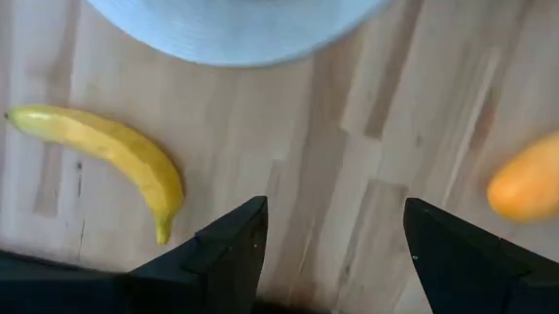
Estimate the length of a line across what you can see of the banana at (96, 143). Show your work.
Real size ≈ 15.3 cm
Edges: (49, 105), (178, 210)
Size in the image = √((178 − 49)² + (210 − 105)²) = 166 px
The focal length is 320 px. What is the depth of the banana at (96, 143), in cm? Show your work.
Depth = focal length × real size / size in the image = 320 × 15.3 / 166 = 29.5 cm
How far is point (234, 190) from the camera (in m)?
0.334
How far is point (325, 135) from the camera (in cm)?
32.2
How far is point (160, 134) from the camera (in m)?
0.320
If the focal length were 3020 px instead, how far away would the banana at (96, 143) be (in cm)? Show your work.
Depth = focal length × real size / size in the image = 3020 × 15.3 / 166 = 278.3 cm
